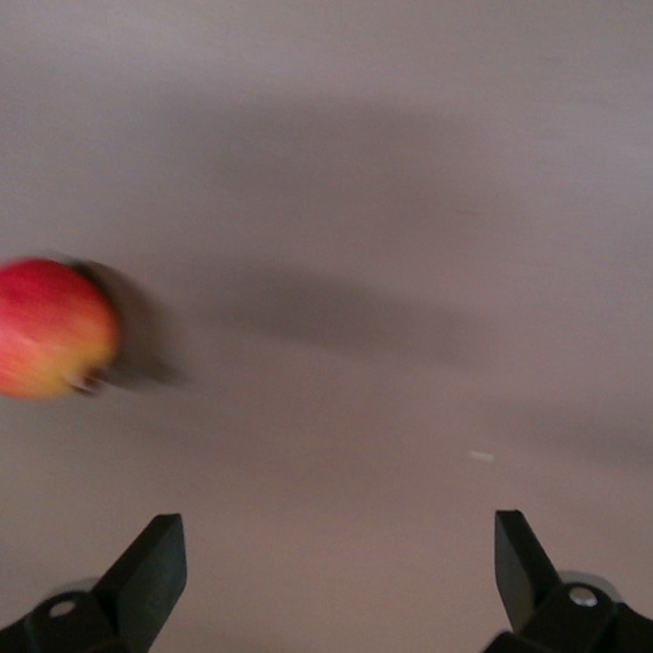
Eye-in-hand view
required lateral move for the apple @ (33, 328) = left
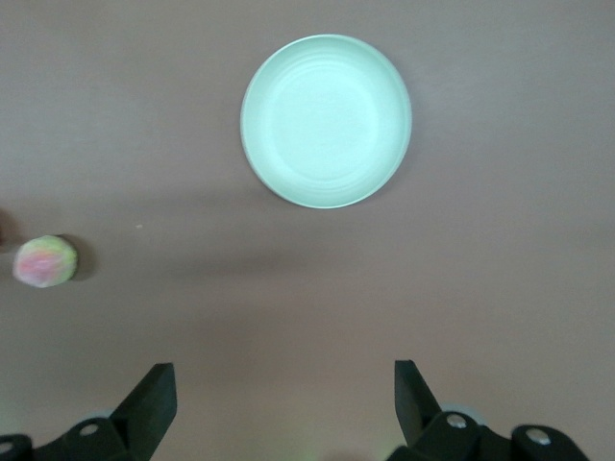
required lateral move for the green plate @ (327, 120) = right
